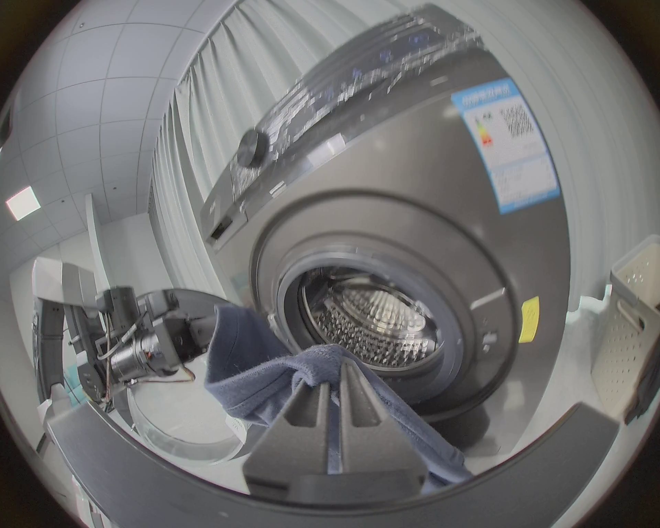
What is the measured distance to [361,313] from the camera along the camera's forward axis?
618 millimetres

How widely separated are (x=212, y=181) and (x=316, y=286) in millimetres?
1155

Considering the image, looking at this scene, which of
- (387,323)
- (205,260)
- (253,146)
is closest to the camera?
(253,146)

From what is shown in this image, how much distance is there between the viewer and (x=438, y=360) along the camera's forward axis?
261 millimetres

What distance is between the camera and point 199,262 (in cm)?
136.7

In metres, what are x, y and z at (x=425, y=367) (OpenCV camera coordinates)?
(0.178, 0.197, 0.282)

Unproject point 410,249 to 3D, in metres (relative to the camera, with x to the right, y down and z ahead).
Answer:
(0.085, -0.015, 0.179)

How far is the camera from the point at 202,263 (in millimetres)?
1347

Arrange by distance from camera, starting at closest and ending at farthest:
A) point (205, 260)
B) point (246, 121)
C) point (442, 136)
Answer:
point (442, 136) < point (246, 121) < point (205, 260)

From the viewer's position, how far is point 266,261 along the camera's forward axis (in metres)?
0.310

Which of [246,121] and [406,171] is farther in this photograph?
[246,121]

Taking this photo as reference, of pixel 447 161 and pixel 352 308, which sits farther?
pixel 352 308

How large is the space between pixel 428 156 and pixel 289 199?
0.166 metres

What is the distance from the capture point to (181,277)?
1.786m

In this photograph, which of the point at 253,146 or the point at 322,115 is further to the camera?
the point at 253,146

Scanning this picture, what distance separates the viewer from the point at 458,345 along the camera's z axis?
17.5 cm

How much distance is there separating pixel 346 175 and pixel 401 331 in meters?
0.528

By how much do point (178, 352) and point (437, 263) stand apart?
0.273 meters

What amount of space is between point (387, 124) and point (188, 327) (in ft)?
0.935

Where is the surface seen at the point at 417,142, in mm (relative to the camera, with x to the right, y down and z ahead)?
(76, -107, 129)

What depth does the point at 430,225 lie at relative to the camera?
156 millimetres

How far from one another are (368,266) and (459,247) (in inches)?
3.89

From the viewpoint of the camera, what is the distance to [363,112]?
13.8cm
